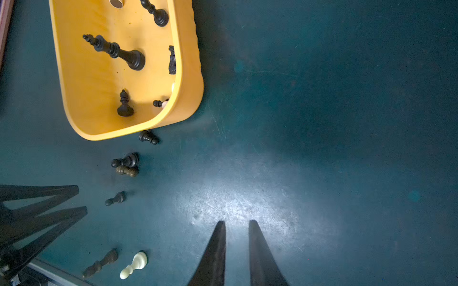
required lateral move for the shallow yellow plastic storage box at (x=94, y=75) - left
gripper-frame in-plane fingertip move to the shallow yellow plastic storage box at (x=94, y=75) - 19cm to the left; 6cm up
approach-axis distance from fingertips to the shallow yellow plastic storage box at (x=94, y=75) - 17cm
